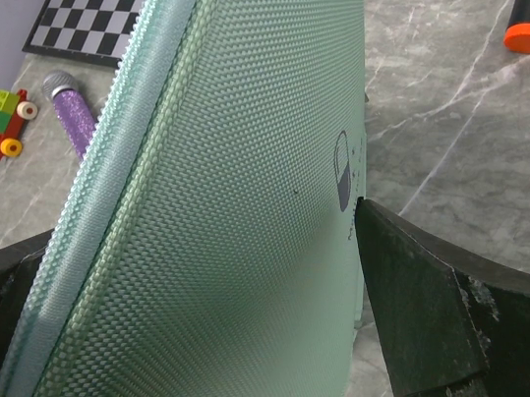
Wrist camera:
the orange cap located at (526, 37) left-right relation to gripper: Right.
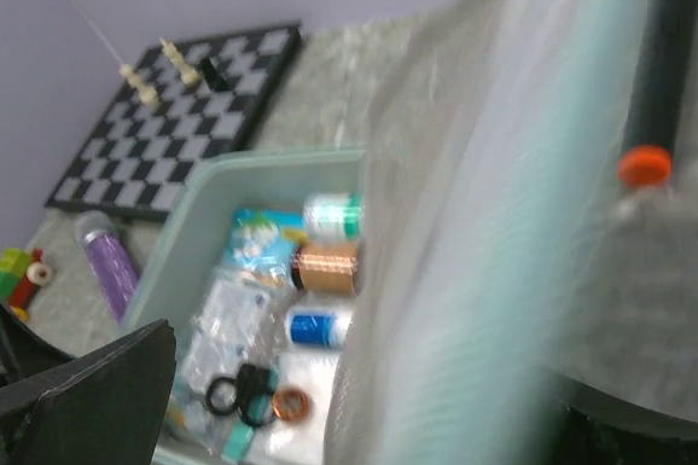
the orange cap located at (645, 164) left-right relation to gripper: Right.
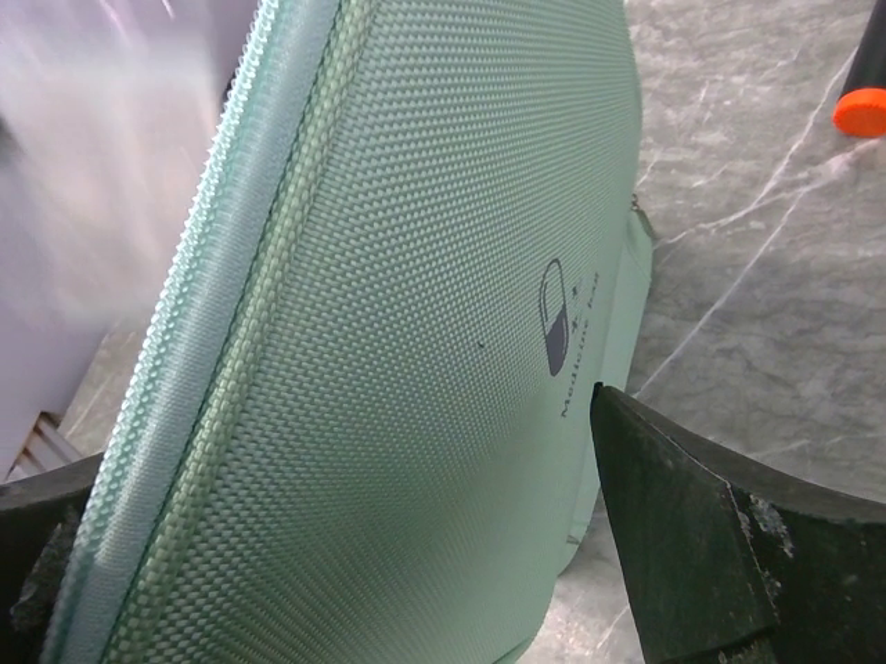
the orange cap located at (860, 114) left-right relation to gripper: Right.
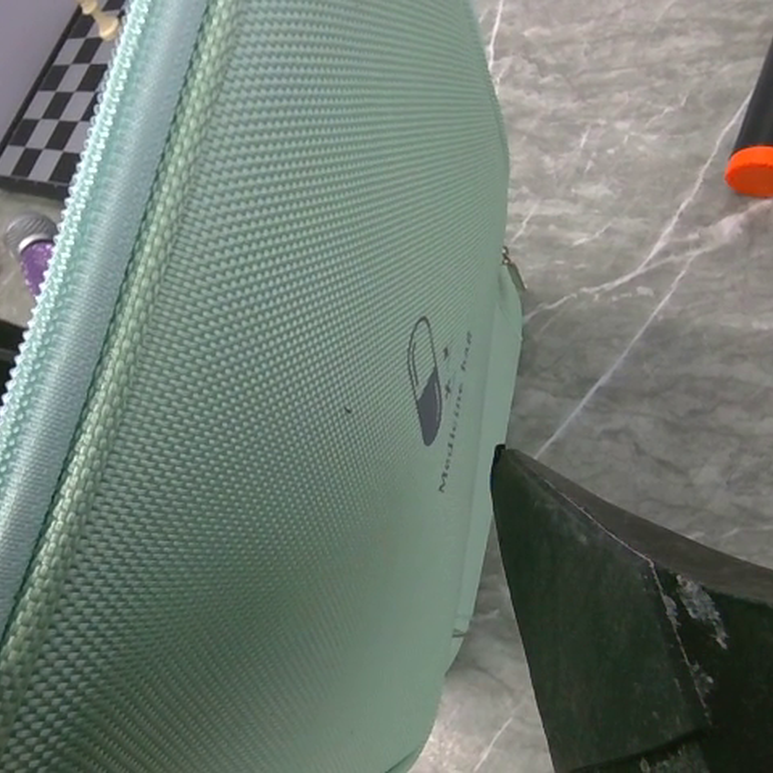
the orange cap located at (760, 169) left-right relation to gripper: Right.
